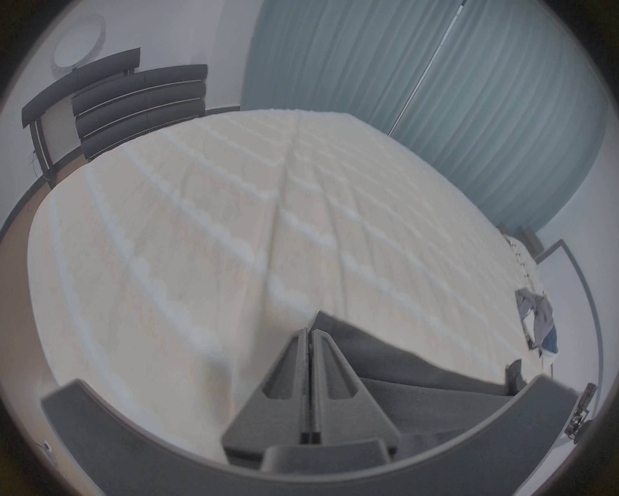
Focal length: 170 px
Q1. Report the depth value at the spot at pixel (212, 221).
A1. around 0.154 meters

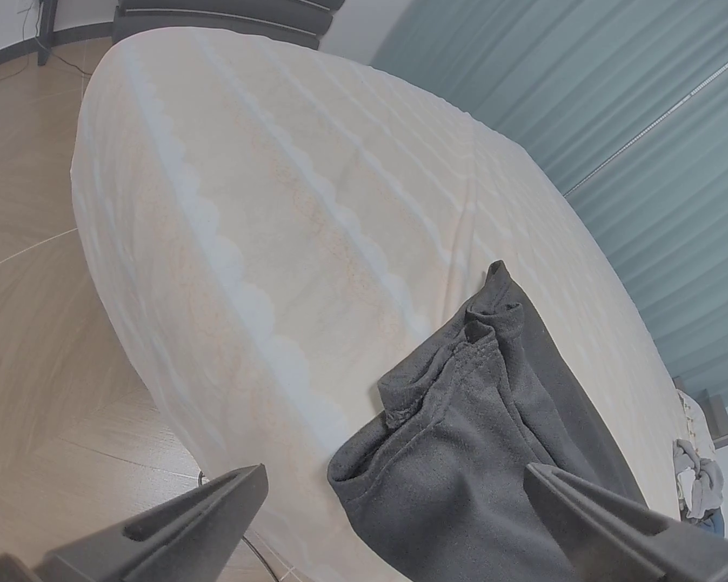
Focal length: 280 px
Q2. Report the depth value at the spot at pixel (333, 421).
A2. around 0.109 meters

